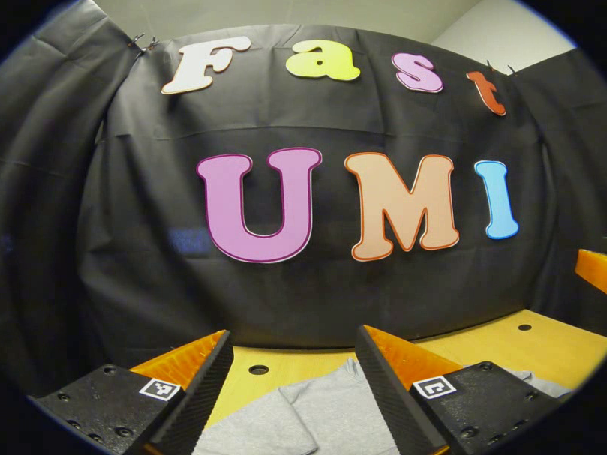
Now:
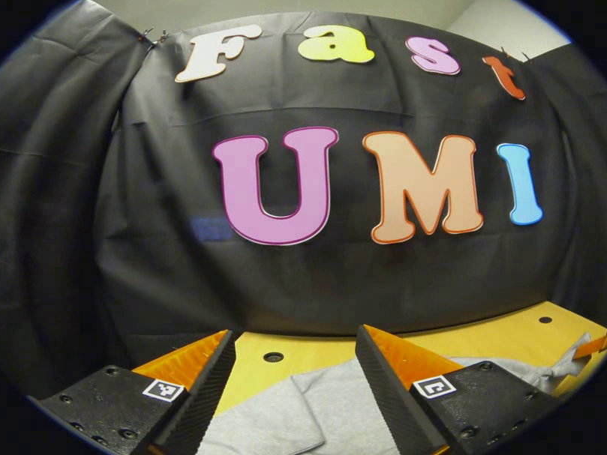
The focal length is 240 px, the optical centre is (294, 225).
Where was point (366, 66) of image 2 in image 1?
[351, 84]
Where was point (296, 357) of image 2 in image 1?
[281, 370]
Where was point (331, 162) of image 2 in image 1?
[314, 183]
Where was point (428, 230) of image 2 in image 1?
[406, 247]
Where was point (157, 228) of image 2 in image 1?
[140, 244]
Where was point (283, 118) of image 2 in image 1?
[267, 137]
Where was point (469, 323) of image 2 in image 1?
[447, 332]
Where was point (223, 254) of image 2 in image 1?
[207, 270]
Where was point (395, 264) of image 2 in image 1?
[374, 278]
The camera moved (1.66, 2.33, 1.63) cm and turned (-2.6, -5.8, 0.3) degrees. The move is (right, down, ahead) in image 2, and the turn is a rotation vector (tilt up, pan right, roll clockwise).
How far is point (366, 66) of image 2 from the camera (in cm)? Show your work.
Same point in image 1: (351, 84)
Lens distortion: too large to triangulate
Depth ≈ 54.4 cm
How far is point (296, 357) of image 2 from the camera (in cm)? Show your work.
Same point in image 1: (281, 370)
Lens distortion: too large to triangulate
Depth ≈ 51.8 cm
